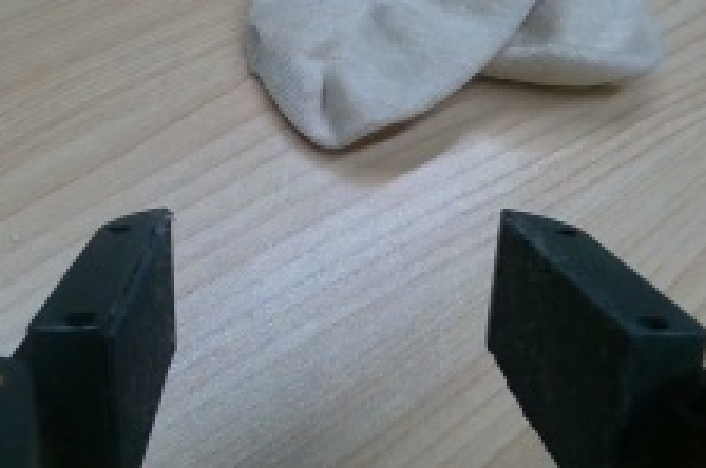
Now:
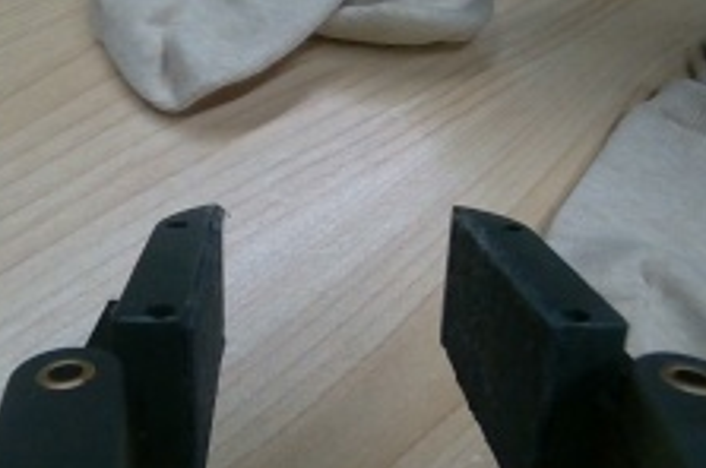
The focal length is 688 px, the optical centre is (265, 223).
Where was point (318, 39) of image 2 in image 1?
[480, 79]
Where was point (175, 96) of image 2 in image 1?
[336, 133]
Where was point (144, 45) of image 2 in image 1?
[304, 80]
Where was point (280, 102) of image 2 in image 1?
[437, 142]
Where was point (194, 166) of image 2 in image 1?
[353, 205]
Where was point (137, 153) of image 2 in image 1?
[295, 189]
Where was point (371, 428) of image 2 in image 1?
out of view
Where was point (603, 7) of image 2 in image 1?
out of view
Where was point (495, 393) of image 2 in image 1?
on the gripper
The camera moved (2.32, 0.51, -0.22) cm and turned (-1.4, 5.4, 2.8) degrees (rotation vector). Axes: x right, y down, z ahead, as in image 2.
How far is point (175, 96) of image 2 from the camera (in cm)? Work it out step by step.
Match in image 1: (336, 133)
Lens distortion: small
With the camera's turn undone = (336, 133) rotated by (1.4, -5.4, -2.8) degrees = (266, 115)
Disparity in x = 266 - 175 = 91 px
Pixels from centre = 266 - 265 = 1 px
Depth = (focal length × move right - pixels from centre × move ahead) / disparity = (688 × 2.32 - 1 × (-0.22)) / 91 = (1596.16 - (-0.22)) / 91 = 1596.38 / 91 = 17.5 cm
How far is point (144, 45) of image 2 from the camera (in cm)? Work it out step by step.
Match in image 1: (304, 80)
Lens distortion: small
With the camera's turn undone = (304, 80) rotated by (1.4, -5.4, -2.8) degrees = (232, 62)
Disparity in x = 232 - 144 = 88 px
Pixels from centre = 232 - 265 = -33 px
Depth = (focal length × move right - pixels from centre × move ahead) / disparity = (688 × 2.32 - (-33) × (-0.22)) / 88 = (1596.16 - 7.26) / 88 = 1588.9 / 88 = 18.1 cm
